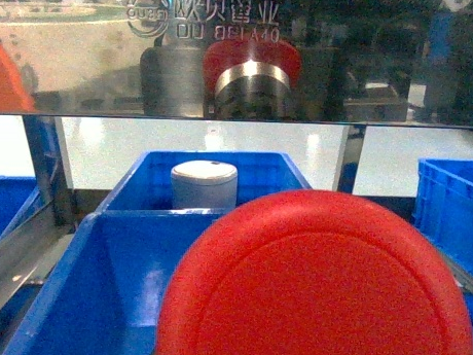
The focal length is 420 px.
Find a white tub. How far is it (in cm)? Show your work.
Location: (204, 183)
Opposite edges: (172, 184), (237, 184)
Apparent size = 237 - 172 = 65 px
Actual size ≈ 13.4 cm
Depth = focal length * actual size / apparent size = 420 * 13.4 / 65 = 86.6 cm
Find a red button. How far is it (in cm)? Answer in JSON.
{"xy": [316, 323], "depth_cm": 6.1}
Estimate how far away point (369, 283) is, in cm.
6.1
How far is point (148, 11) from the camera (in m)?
0.16
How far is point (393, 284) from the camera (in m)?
0.06
